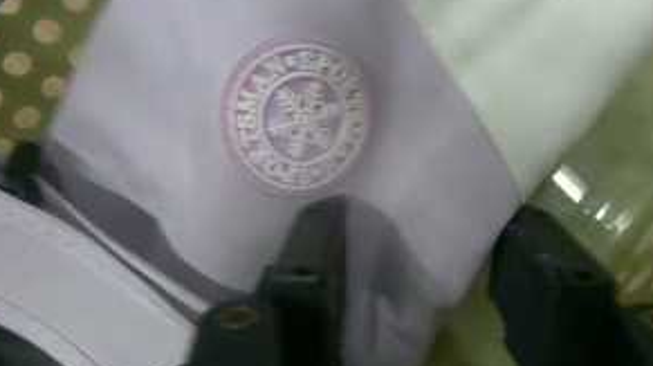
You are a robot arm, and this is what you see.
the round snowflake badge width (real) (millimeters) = 27
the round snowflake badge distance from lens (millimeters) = 90
